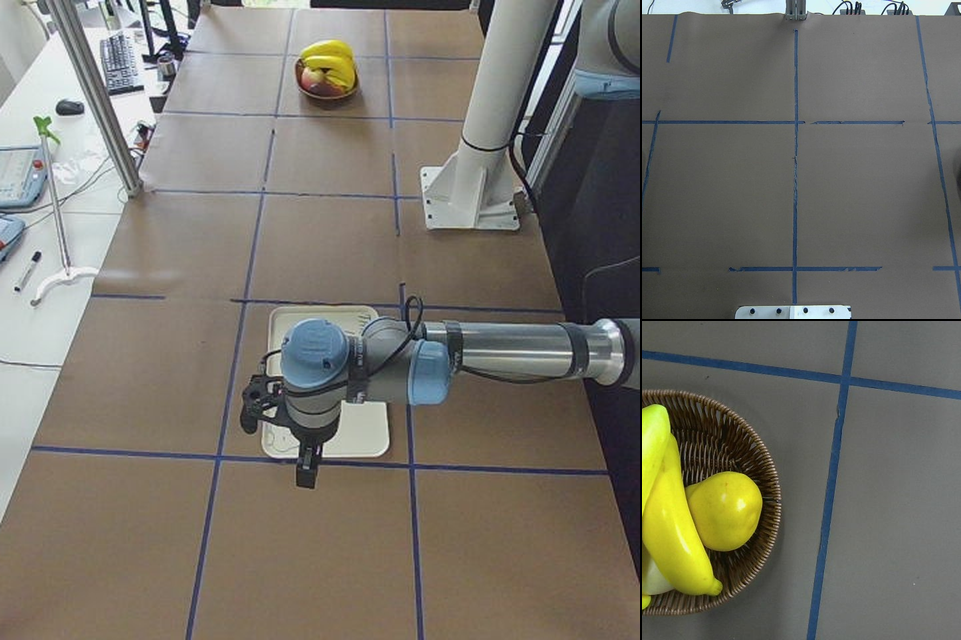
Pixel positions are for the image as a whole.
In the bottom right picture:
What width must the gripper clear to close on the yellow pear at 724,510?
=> 6.4 centimetres
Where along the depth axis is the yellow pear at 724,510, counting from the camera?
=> 27.7 centimetres
